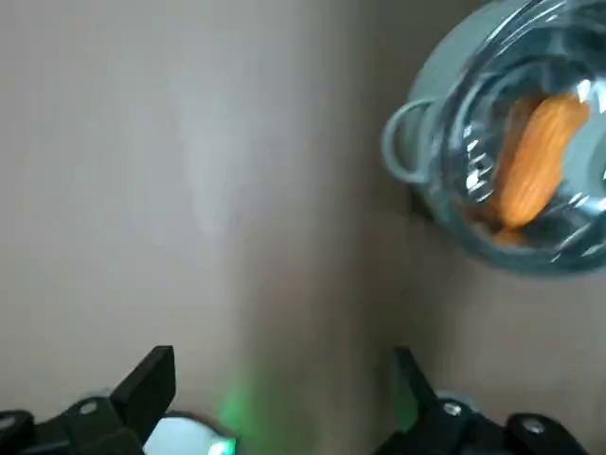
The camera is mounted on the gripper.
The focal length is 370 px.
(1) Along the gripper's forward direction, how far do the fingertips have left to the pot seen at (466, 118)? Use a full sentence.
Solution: Looking down the gripper's axis, the fingertips are behind the pot seen at (466, 118) by 6.4 inches.
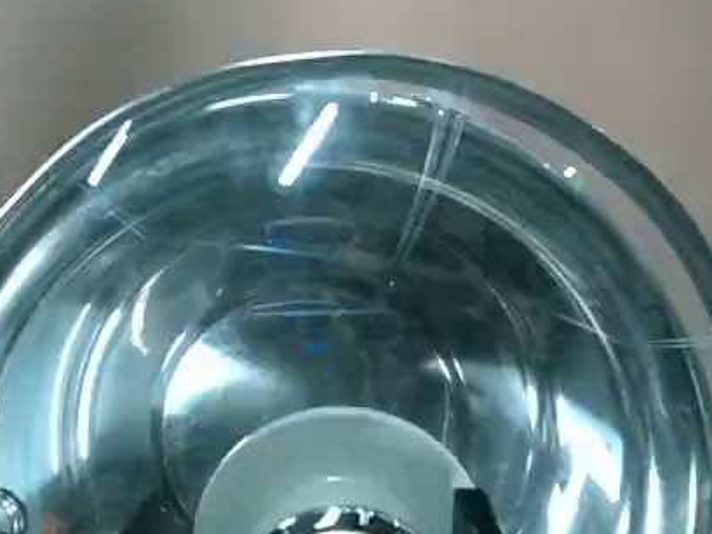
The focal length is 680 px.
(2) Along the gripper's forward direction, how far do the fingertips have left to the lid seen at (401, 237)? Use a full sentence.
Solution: Looking down the gripper's axis, the fingertips are behind the lid seen at (401, 237) by 2.3 inches.
